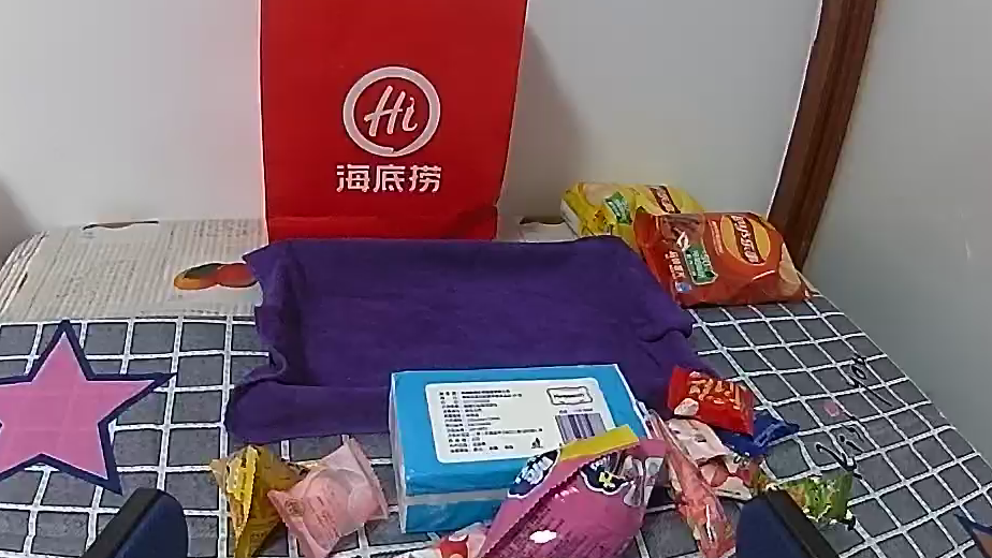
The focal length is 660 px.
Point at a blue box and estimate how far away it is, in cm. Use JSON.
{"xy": [513, 437], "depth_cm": 38.3}
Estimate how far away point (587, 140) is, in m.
0.752
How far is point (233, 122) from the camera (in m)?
0.637
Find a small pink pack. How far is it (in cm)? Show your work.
Location: (331, 501)
Edges: (307, 468), (354, 532)
Apparent size = √((354 − 307)² + (532 − 468)²) = 79 px
Actual size ≈ 4.6 cm
Distance = focal length × actual size / apparent size = 660 × 4.6 / 79 = 38.4 cm
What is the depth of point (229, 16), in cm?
57.5
